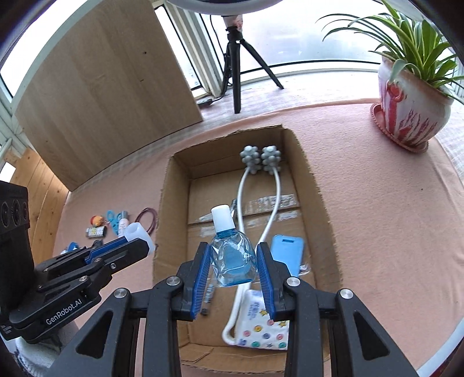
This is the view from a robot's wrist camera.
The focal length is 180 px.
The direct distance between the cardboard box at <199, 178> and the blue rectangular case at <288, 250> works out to 173 mm.
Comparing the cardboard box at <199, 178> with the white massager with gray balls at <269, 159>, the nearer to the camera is the white massager with gray balls.
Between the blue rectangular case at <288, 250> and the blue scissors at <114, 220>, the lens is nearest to the blue rectangular case.
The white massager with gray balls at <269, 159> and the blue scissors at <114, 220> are 282 mm apart.
